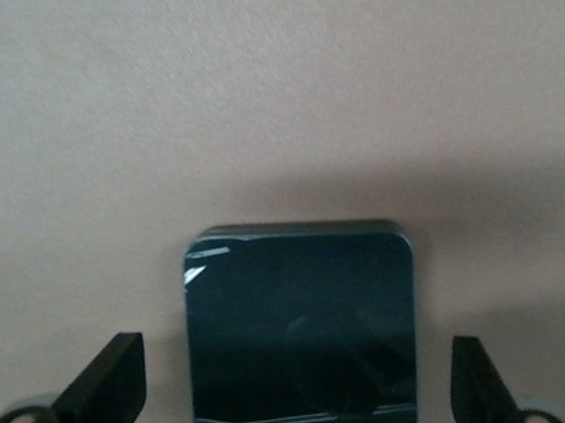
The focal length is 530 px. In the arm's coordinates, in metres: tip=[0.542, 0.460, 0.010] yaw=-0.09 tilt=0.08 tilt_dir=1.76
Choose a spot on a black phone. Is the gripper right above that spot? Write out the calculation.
Black phone: at (302, 353)
Spot straight below the gripper: (303, 346)
Gap right in the image ~ -0.001 m
Gap up in the image ~ -0.002 m
Image right, in the arm's axes = (cos(yaw), sin(yaw)) = (cos(-0.09), sin(-0.09)) = (0.996, -0.090)
Image up, in the arm's axes = (-sin(yaw), cos(yaw)) = (0.090, 0.996)
Move = gap right * image right + gap up * image up = -0.001 * (0.996, -0.090) + (-0.002) * (0.090, 0.996) = (-0.001, -0.002) m
New position = tip + move = (0.542, 0.460) + (-0.001, -0.002) = (0.541, 0.458) m
Distance to move = sqrt((-0.001)**2 + (-0.002)**2) = 0.002 m
Lined up (within 0.02 m)? 0.002 < 0.02, so yes
